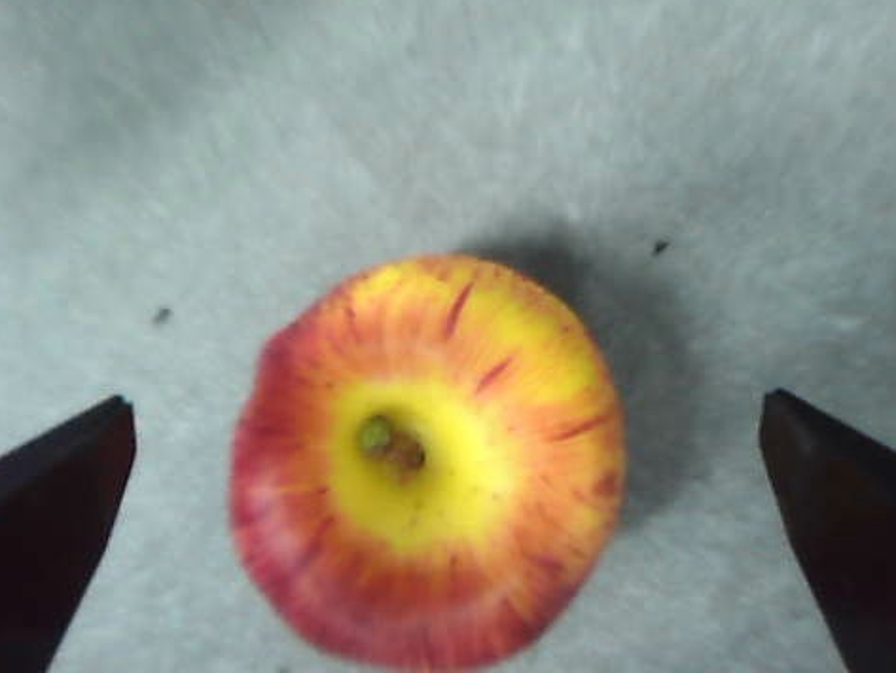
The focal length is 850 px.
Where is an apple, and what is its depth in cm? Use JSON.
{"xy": [429, 463], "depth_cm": 13.9}
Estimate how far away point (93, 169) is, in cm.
22.1
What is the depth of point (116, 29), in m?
0.226
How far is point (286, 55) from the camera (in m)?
0.217
